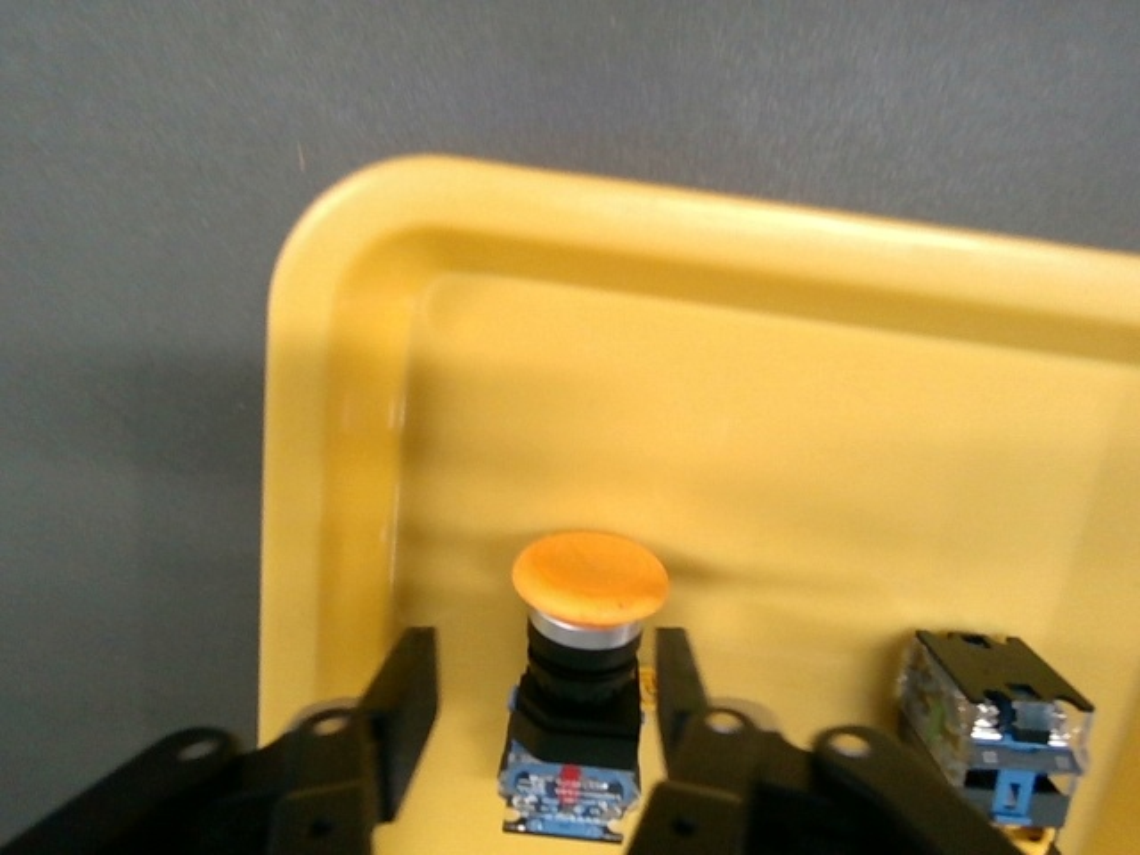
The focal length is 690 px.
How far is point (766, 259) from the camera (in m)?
0.153
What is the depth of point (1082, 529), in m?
0.190
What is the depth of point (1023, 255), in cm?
14.9
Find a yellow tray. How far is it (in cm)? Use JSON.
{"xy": [864, 426], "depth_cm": 18.5}
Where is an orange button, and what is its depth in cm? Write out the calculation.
Position in the image: (599, 579)
Edges: (513, 570), (667, 588)
Size in pixels = √((667 − 513)² + (588 − 570)²) = 155 px
Physical size ≈ 3.8 cm
Depth = focal length × physical size / size in pixels = 690 × 3.8 / 155 = 16.9 cm
